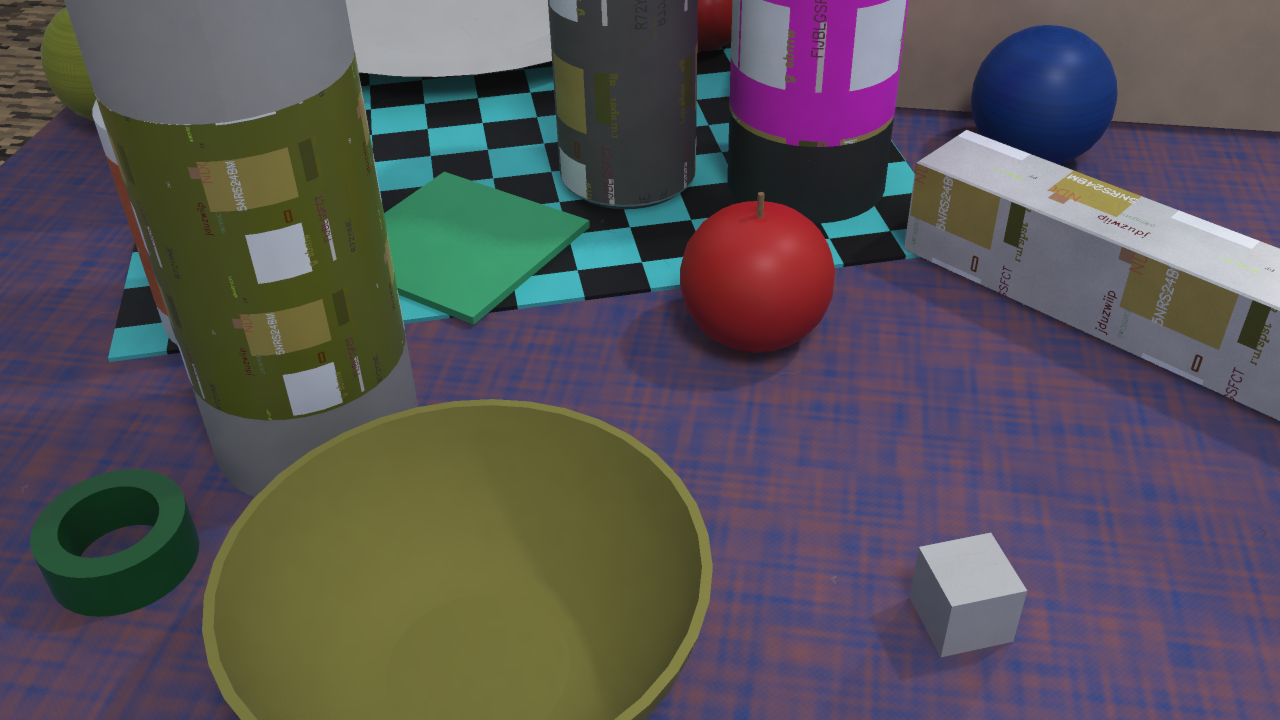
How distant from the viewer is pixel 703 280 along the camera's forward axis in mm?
465

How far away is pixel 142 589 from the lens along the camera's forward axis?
39.4 centimetres

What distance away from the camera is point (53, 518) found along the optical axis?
403 mm

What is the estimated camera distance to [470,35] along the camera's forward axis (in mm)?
718

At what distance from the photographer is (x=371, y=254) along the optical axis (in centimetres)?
39.6

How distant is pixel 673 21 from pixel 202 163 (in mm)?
240

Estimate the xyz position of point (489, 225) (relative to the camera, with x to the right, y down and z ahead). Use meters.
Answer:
(-0.069, -0.062, 0.559)

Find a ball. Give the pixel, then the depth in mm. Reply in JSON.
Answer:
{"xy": [1045, 93], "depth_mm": 555}

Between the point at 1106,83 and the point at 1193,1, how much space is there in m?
0.073

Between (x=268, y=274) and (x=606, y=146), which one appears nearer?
(x=268, y=274)

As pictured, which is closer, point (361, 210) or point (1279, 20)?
point (361, 210)

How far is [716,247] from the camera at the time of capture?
1.520ft

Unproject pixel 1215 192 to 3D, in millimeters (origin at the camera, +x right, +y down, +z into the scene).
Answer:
(273, -80, 580)

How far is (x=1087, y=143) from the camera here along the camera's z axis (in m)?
0.572

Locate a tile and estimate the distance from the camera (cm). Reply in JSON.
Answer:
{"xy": [471, 244], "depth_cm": 54.8}

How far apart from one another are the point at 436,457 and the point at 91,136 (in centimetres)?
36.3

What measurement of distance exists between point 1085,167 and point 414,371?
0.343m

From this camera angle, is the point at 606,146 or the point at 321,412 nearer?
the point at 321,412

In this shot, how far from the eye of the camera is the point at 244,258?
0.366 meters
